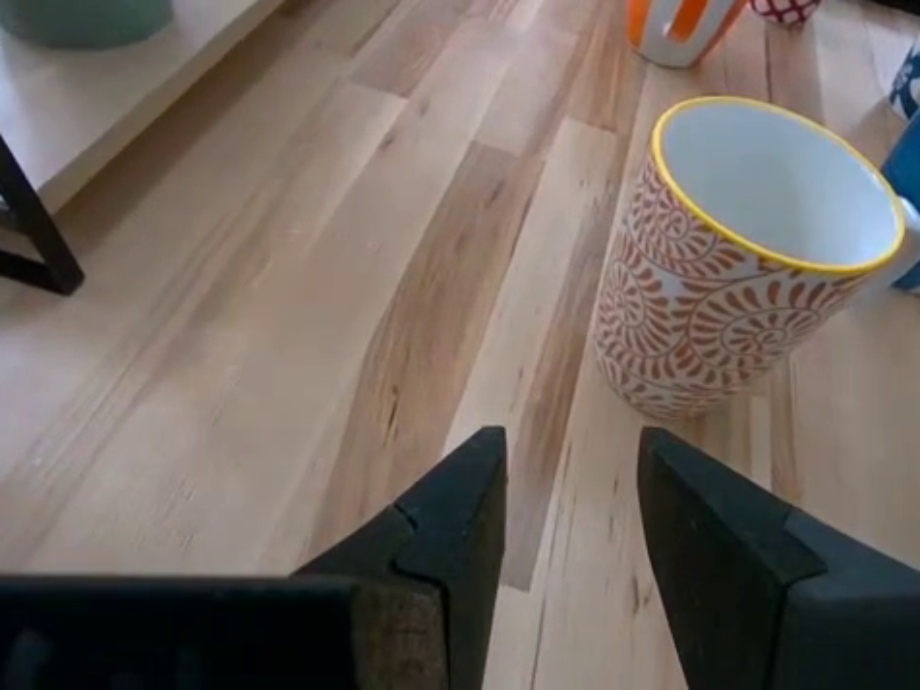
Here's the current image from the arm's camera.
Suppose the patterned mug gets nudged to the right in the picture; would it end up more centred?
no
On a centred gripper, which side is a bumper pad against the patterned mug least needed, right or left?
left
